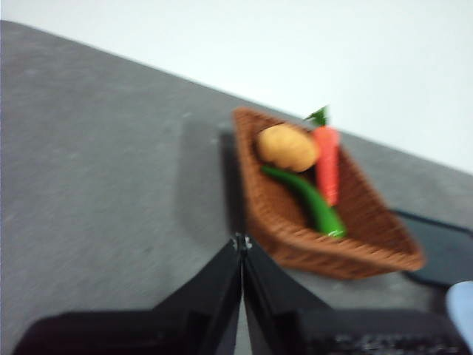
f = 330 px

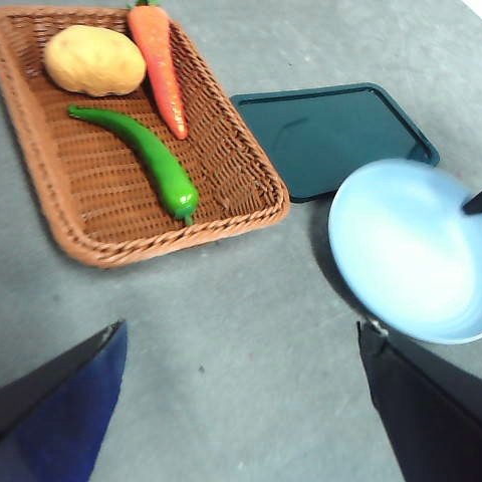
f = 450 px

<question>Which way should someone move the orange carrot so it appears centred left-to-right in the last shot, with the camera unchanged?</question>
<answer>right</answer>
